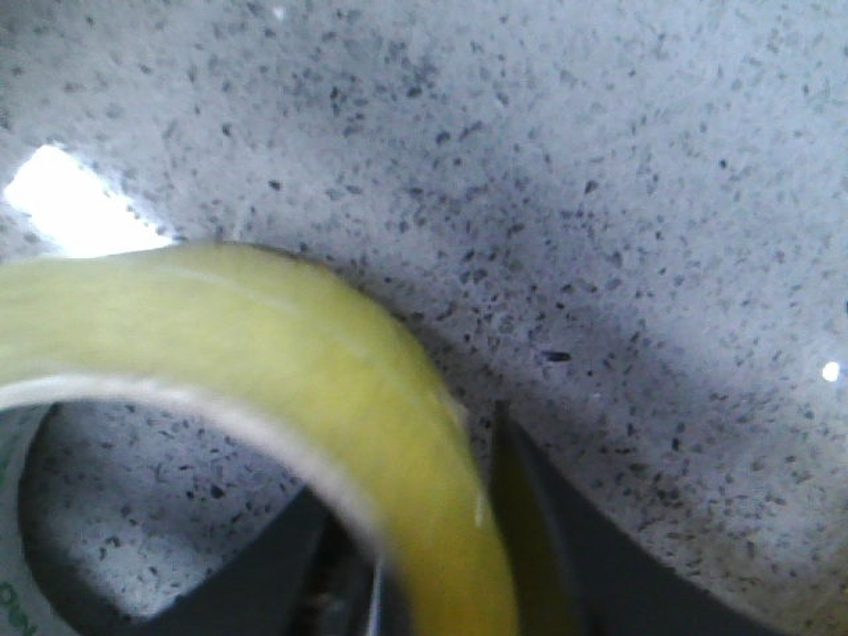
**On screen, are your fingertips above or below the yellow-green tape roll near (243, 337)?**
below

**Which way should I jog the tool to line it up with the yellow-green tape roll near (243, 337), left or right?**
left

